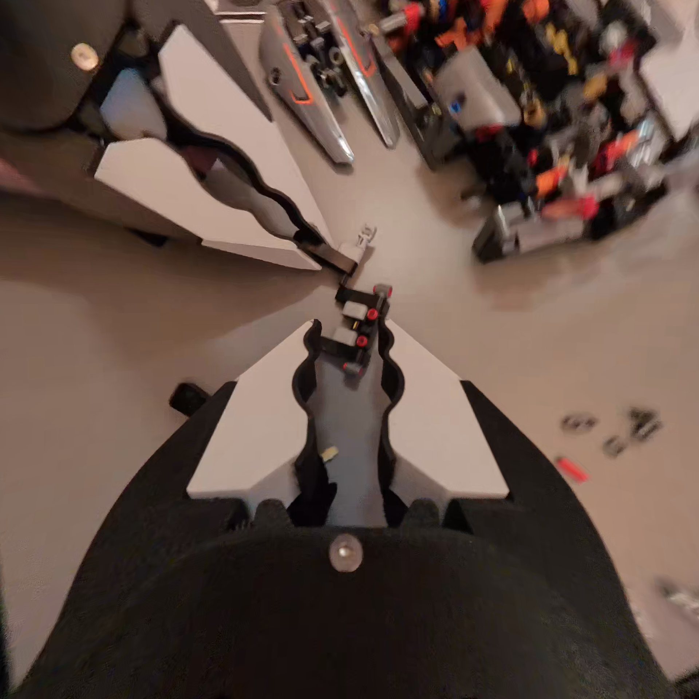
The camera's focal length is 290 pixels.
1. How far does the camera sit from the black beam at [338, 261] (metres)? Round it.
~0.17 m
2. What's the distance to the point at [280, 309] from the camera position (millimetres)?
~182 mm
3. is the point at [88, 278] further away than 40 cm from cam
no
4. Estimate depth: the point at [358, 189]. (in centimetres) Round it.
~19 cm
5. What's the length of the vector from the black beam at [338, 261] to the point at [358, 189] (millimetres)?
~57 mm
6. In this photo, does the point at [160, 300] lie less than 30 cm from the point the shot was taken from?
yes
